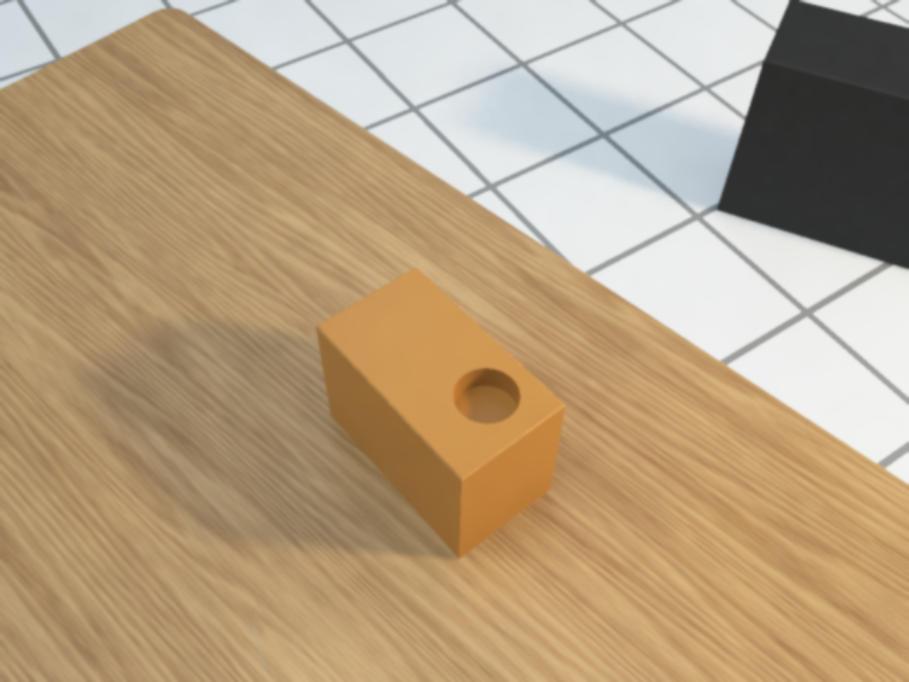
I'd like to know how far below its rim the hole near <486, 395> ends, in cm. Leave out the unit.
1

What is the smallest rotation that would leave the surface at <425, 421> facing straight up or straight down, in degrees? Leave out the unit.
0

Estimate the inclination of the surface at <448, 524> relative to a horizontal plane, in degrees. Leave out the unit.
90

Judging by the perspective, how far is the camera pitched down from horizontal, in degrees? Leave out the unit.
52

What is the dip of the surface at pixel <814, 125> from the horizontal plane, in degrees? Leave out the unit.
90

